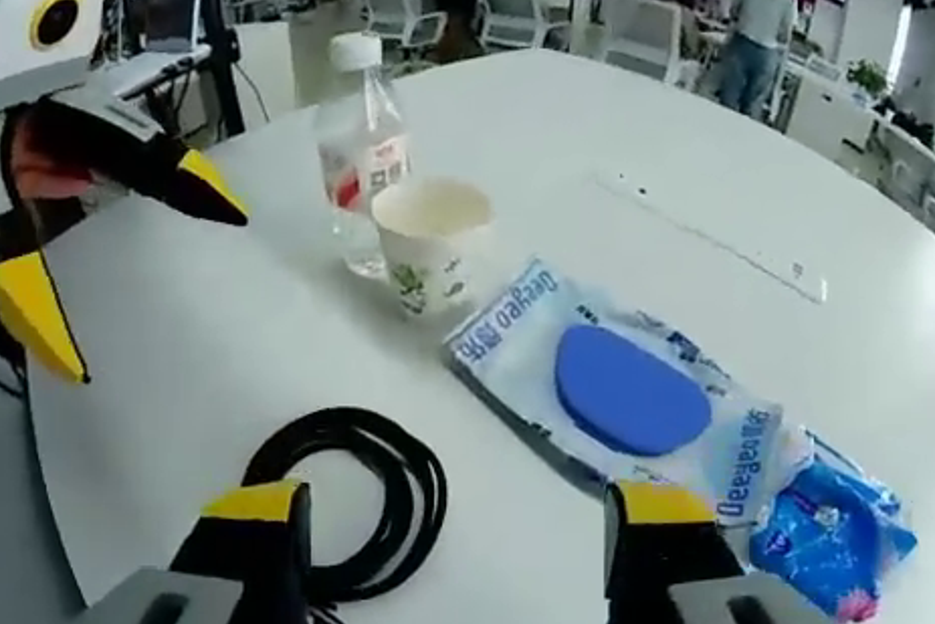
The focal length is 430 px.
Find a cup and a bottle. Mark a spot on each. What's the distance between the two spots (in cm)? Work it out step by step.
Cup: pixel (433, 219), depth ≈ 25.9 cm
Bottle: pixel (360, 128), depth ≈ 24.0 cm
Offset in the image plane ≈ 6.9 cm
Depth offset = 25.9 - 24.0 = 1.9 cm
Distance = √(offset in the image plane² + depth offset²) = √(6.9² + 1.9²) = 7.2 cm
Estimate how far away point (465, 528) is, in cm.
18.9
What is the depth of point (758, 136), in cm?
62.1
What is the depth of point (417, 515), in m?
0.193
